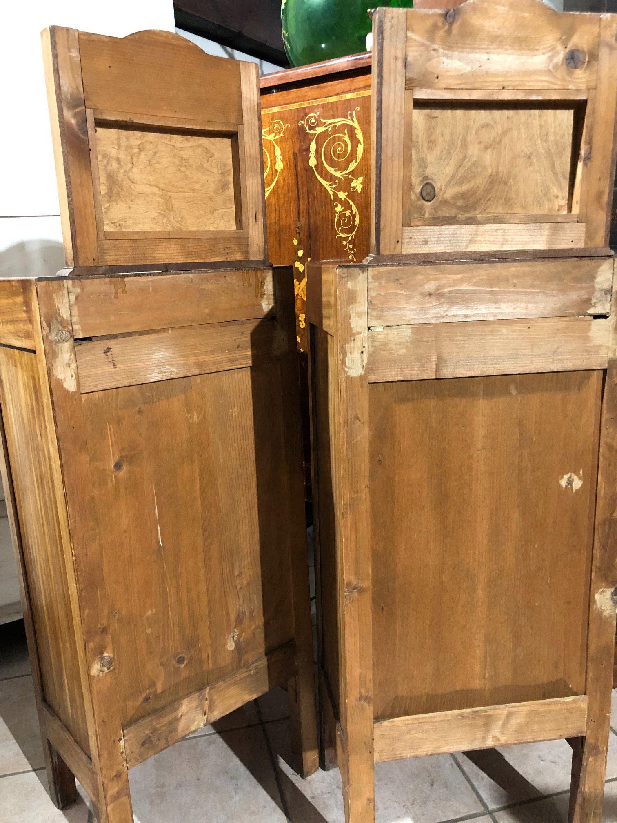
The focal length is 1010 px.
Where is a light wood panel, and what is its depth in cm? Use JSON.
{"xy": [481, 539], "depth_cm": 141.9}
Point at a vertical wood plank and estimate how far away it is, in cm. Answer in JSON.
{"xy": [298, 537], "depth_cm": 164.9}
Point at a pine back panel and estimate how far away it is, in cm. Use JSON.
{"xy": [155, 150], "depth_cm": 145.8}
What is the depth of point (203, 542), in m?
1.519
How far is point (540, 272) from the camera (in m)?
1.335
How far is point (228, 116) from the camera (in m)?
1.499
